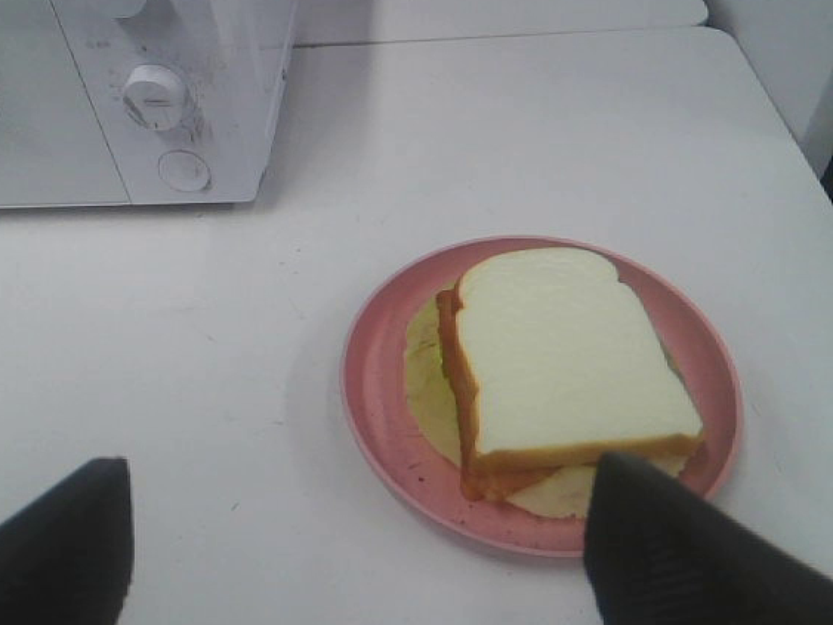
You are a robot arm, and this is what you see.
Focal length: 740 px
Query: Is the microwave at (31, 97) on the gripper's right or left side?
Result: Left
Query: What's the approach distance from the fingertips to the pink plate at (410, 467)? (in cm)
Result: 23.9 cm
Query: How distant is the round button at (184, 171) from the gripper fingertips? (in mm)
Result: 429 mm
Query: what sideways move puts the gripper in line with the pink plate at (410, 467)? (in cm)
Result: Right by 3.2 cm
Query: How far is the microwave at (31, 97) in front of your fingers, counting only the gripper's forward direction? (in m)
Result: 0.395 m
